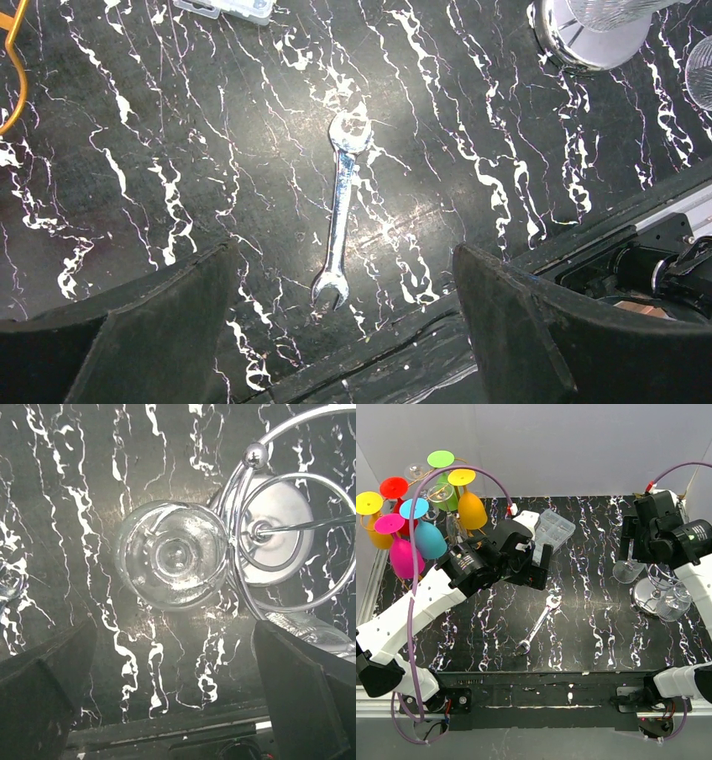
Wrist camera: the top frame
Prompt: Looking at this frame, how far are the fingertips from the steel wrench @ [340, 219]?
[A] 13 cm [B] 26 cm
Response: B

